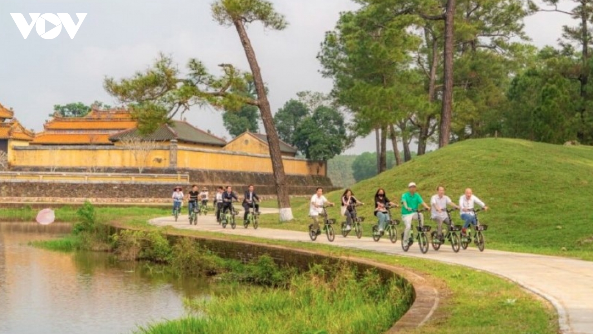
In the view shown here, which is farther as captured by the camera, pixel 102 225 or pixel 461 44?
pixel 461 44

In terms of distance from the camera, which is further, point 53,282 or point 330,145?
point 330,145

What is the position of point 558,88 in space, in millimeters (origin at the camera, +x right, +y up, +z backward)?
(14194, 4246, -44009)

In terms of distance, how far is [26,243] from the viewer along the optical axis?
91.5 ft

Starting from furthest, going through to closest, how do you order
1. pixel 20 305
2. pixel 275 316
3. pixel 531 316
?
pixel 20 305, pixel 275 316, pixel 531 316

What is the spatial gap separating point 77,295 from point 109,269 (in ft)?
15.1

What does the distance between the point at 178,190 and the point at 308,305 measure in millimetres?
21567

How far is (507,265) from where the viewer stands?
14.6 metres

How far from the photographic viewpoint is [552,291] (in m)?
10.8

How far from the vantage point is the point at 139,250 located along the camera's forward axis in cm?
2387

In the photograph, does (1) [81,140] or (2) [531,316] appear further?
(1) [81,140]

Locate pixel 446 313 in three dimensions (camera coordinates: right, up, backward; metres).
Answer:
(1.64, -1.60, -8.86)

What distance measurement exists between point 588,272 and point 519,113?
37.9 metres

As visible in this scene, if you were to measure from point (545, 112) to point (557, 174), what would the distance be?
1484 centimetres

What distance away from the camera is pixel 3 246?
26778 mm

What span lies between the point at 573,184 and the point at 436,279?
17.7 m

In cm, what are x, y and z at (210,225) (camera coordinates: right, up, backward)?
(-316, -214, -3007)

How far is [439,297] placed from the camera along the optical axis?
1021cm

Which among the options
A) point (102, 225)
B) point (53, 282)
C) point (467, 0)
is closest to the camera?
point (53, 282)

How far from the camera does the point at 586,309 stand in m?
9.28

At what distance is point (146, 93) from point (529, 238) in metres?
13.7

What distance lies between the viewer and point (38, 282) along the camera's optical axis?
18.6m

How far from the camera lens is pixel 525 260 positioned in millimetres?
15760
